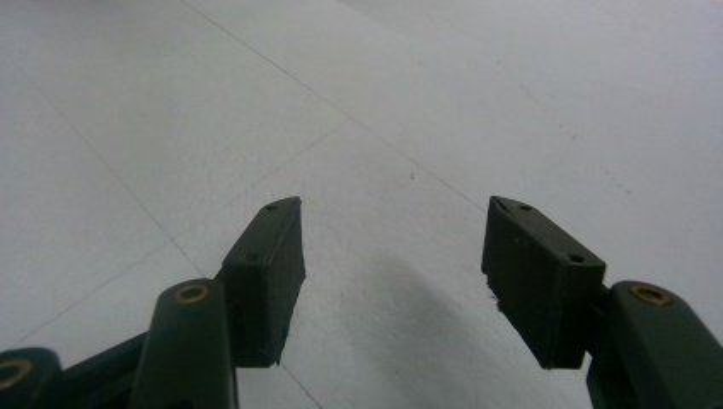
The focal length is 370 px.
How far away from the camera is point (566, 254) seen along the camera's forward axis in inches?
2.72

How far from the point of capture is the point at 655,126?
191 mm

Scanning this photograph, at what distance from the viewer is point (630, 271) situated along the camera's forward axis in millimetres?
141

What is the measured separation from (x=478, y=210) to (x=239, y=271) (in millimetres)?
108

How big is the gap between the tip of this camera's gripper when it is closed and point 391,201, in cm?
3.8

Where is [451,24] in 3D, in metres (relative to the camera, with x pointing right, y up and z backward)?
(0.056, 0.112, -0.230)

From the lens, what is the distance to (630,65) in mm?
222

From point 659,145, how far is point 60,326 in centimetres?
25.9

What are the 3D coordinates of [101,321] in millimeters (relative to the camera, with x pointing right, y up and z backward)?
(-81, -37, -114)

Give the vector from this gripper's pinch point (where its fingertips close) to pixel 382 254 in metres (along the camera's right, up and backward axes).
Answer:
(-0.001, -0.012, -0.023)

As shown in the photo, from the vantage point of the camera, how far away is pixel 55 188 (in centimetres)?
14.0

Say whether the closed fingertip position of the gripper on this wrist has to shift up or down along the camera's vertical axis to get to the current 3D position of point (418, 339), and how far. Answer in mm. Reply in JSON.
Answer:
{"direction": "down", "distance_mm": 37}

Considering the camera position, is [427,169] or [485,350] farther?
[427,169]

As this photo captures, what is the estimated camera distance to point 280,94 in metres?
0.180

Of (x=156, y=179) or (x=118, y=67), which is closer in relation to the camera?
(x=156, y=179)

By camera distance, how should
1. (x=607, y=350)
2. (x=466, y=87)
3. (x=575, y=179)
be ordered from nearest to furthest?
(x=607, y=350), (x=575, y=179), (x=466, y=87)

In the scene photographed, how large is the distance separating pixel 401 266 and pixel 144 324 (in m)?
0.086

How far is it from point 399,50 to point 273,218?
0.159 metres

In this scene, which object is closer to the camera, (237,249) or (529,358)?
(237,249)

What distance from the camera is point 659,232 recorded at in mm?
152

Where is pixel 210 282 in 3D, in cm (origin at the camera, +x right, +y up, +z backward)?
(-2.8, -1.4, -6.8)

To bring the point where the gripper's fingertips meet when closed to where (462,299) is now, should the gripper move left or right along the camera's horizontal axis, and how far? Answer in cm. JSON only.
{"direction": "right", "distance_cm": 2.7}

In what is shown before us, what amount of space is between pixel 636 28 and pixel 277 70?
24.2 centimetres

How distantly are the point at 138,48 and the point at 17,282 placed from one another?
0.129 meters

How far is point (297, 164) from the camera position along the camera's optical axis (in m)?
0.157

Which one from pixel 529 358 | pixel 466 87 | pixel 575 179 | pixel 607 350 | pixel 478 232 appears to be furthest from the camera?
pixel 466 87

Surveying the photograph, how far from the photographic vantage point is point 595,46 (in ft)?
0.758
